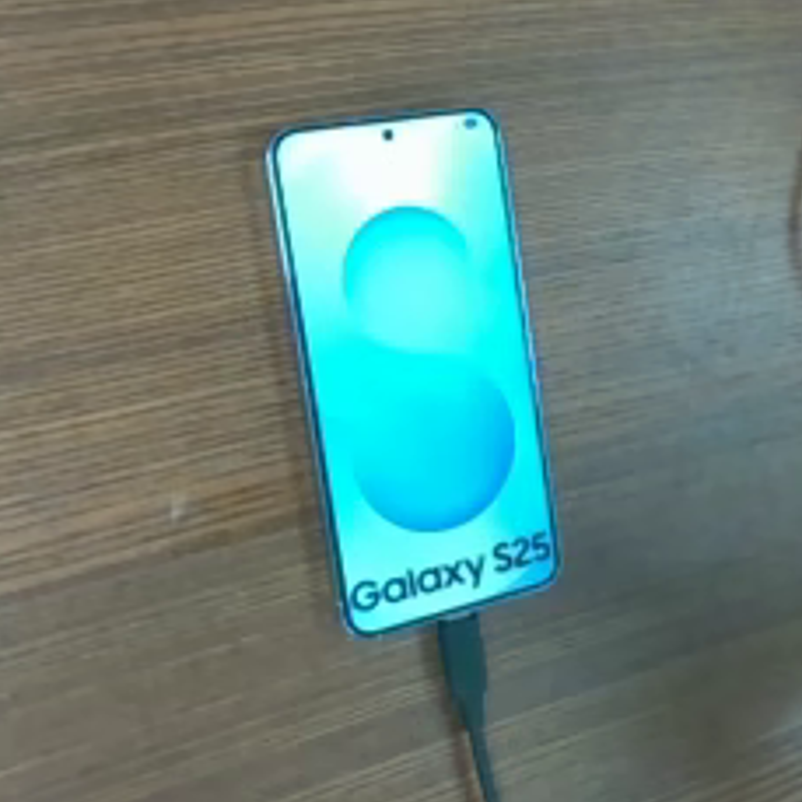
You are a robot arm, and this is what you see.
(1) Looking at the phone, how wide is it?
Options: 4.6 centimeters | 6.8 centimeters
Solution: 6.8 centimeters
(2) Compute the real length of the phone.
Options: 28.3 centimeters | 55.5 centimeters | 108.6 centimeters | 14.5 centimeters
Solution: 14.5 centimeters
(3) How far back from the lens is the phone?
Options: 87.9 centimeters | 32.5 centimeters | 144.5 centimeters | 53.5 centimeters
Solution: 32.5 centimeters
